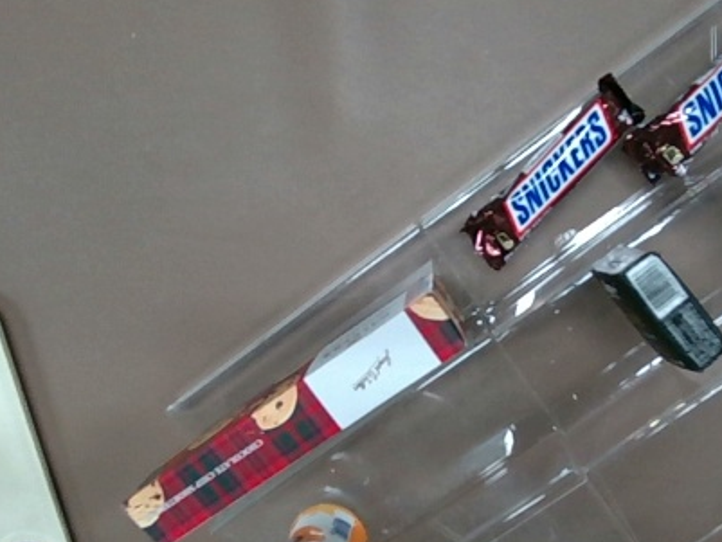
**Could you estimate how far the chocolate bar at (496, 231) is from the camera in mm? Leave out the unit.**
463

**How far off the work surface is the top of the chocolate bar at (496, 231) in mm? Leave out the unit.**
50

